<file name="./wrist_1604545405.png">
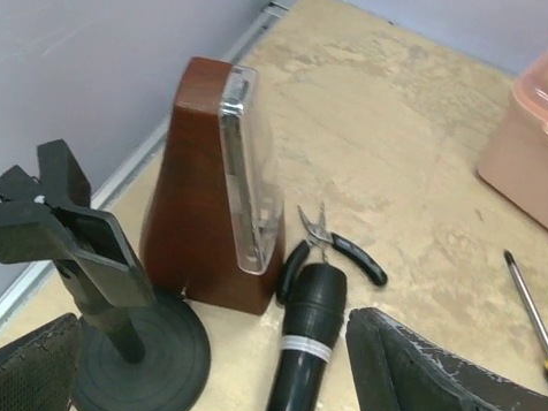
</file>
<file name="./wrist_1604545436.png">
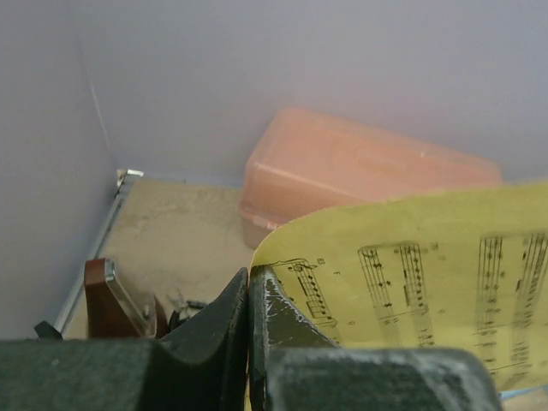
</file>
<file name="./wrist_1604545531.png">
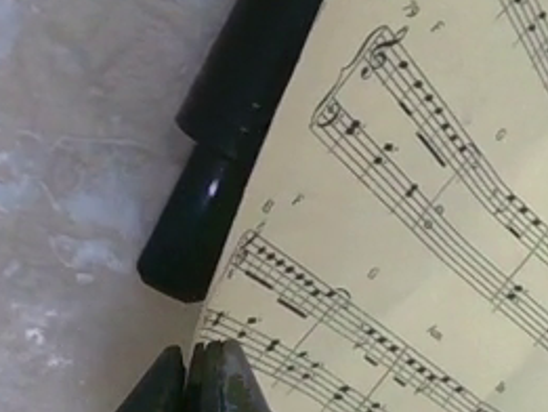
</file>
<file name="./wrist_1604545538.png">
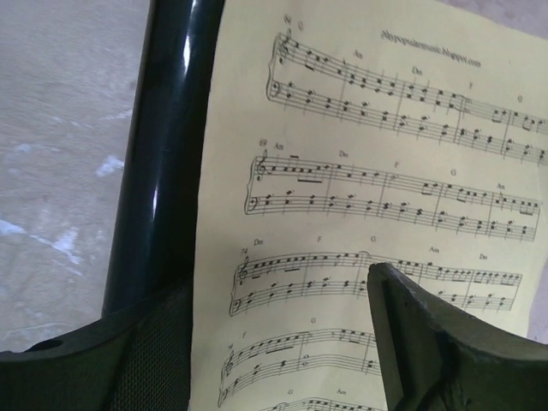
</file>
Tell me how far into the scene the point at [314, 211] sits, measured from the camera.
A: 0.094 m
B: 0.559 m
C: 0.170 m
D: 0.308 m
C
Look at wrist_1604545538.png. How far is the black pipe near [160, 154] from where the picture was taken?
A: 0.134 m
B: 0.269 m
A
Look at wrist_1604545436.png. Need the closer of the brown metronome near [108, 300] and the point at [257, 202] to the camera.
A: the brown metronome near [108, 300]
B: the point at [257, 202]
A
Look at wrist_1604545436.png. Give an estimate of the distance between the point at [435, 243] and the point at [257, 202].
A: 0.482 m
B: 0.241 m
A
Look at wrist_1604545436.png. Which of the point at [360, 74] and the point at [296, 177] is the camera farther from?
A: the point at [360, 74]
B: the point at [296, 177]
A
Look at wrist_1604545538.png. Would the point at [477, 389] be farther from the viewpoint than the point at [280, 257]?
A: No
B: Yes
A
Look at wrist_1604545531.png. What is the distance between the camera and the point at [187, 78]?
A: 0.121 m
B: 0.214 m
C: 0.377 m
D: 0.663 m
B
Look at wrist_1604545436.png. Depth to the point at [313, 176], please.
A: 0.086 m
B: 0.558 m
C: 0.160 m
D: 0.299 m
B
